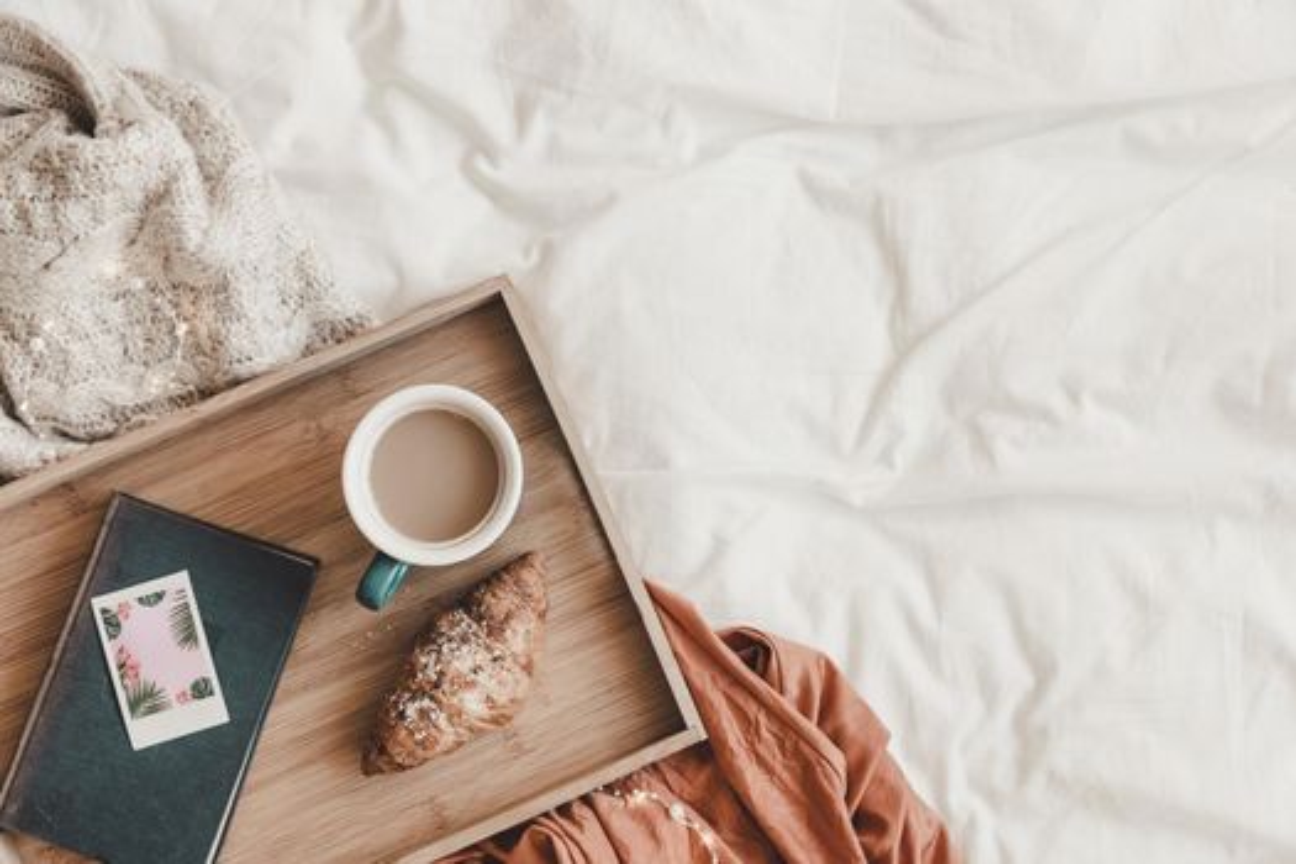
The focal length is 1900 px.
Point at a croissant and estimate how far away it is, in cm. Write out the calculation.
Location: (465, 672)
Edge pixels: (378, 773), (544, 569)
Apparent span = sqrt((544 - 378)^2 + (773 - 569)^2) = 263 px
Physical span ≈ 13.8 cm
Distance = focal length * physical span / apparent span = 1900 * 13.8 / 263 = 99.7 cm
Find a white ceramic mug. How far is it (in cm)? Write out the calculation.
Location: (391, 536)
Edge pixels: (366, 606), (470, 391)
Apparent span = sqrt((470 - 366)^2 + (606 - 391)^2) = 239 px
Physical span ≈ 12.4 cm
Distance = focal length * physical span / apparent span = 1900 * 12.4 / 239 = 98.6 cm
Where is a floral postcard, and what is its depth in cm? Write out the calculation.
Location: (159, 660)
Edge pixels: (139, 586), (178, 736)
Apparent span = sqrt((178 - 139)^2 + (736 - 586)^2) = 155 px
Physical span ≈ 8.3 cm
Distance = focal length * physical span / apparent span = 1900 * 8.3 / 155 = 101.7 cm
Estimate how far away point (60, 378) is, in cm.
106.9
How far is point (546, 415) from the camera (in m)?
1.04
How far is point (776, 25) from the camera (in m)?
1.14
